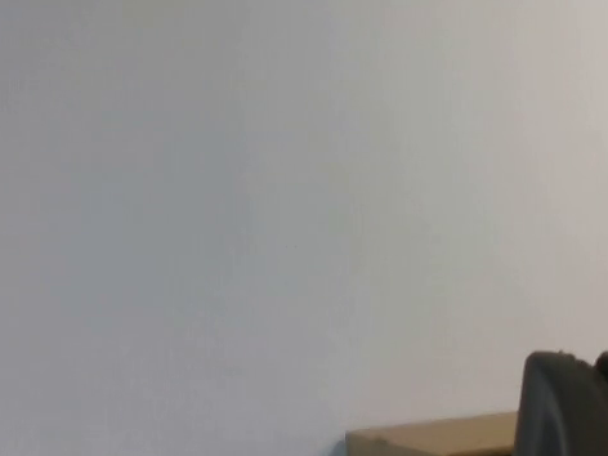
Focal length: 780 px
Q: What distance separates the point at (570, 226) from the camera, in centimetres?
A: About 45.2 cm from the camera.
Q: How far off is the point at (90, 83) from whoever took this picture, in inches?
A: It's 16.2 in away.
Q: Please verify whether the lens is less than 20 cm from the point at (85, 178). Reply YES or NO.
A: NO
